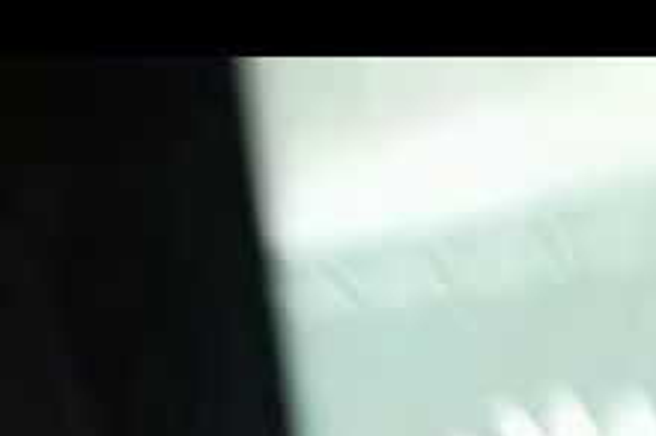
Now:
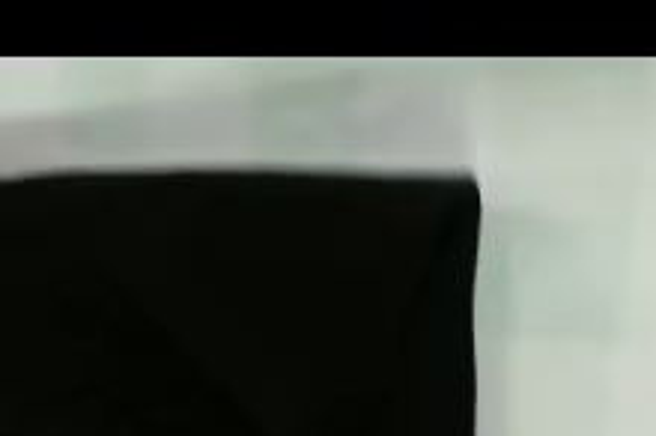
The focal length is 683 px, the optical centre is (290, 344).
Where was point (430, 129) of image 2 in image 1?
out of view
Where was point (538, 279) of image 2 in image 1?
out of view
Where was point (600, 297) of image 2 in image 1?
out of view
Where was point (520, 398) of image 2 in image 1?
out of view
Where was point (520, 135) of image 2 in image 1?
out of view
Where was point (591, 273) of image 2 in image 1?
out of view
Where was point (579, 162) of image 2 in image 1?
out of view
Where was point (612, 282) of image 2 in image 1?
out of view
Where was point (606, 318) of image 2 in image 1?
out of view
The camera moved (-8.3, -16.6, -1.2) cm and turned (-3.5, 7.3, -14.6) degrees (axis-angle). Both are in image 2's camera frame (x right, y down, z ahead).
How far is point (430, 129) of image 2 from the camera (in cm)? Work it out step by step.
In image 1: out of view, so can't triangulate
Depth by eye: about 19.9 cm
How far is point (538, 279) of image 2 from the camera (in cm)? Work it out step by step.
In image 1: out of view, so can't triangulate
Depth by eye: about 20.1 cm
